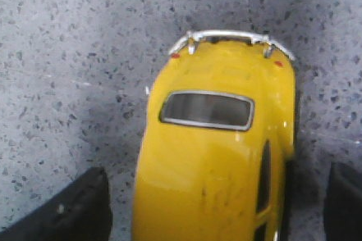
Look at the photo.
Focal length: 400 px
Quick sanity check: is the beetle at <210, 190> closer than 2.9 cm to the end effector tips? yep
